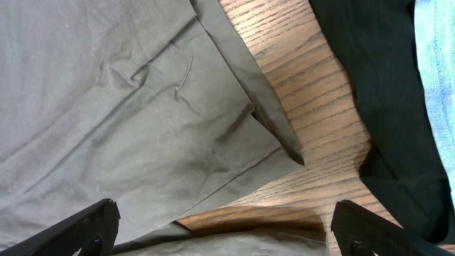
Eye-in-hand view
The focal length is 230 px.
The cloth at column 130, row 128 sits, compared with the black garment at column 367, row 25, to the left in the photo.
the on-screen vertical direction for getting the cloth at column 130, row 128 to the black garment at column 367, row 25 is up
